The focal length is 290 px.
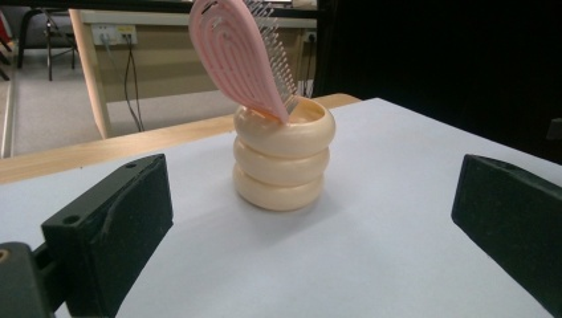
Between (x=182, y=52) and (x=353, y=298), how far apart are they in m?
1.54

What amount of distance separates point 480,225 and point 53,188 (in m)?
0.38

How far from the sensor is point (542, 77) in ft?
3.14

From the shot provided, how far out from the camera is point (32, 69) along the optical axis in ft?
9.23

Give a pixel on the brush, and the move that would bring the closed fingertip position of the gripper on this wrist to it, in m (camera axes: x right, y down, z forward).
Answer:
(240, 56), offset (-0.038, -0.074, 0.090)

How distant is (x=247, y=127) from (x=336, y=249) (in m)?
0.14

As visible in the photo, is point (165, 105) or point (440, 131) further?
point (165, 105)

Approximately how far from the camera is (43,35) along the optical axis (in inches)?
106.21

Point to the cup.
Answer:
(282, 159)

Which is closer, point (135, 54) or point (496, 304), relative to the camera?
point (496, 304)

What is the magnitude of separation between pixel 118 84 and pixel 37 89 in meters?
1.61

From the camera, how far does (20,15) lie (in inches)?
108.54

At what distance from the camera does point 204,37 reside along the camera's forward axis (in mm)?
208

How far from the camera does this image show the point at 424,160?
435 millimetres

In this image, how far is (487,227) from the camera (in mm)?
83

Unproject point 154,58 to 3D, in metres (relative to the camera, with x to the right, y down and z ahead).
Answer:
(-0.632, -0.500, 1.429)

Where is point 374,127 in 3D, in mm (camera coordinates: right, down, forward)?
(170, -57, 522)

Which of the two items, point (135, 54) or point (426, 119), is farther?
point (135, 54)

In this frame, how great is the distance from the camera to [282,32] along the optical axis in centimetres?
179.1
